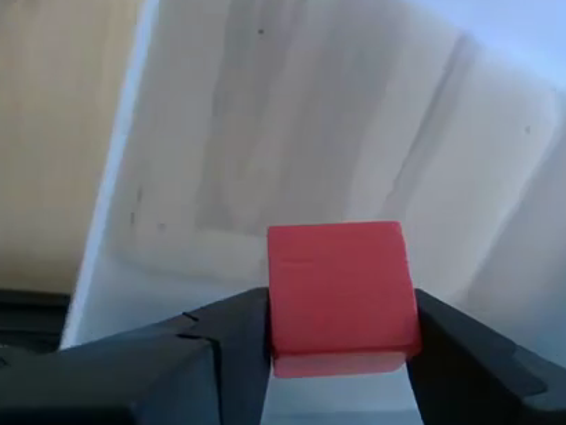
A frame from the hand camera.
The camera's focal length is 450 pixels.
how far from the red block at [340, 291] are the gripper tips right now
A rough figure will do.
About 0.02 metres.
